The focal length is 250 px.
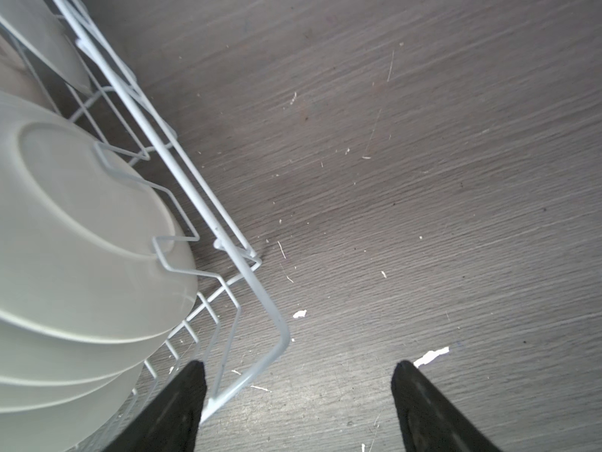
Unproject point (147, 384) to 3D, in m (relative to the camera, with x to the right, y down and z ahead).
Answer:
(-0.154, 0.149, 0.254)

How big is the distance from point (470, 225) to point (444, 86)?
11.5cm

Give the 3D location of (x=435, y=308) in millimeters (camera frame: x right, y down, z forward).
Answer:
(111, 64, 208)

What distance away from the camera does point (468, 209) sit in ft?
0.687

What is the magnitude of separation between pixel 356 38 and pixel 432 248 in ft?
0.632

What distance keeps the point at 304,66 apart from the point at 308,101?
34mm

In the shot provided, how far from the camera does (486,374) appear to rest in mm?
197

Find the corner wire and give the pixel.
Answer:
(279, 332)

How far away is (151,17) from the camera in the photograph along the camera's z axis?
286mm

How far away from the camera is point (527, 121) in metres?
0.206

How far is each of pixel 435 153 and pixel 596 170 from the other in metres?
0.117

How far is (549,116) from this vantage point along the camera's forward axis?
20.4 cm

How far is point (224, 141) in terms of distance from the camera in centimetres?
25.6

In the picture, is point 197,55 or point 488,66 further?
point 197,55

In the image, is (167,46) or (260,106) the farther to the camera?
(167,46)

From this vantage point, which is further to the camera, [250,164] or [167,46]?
[167,46]

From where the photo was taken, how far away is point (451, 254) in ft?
0.686

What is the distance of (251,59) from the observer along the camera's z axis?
25.8 centimetres
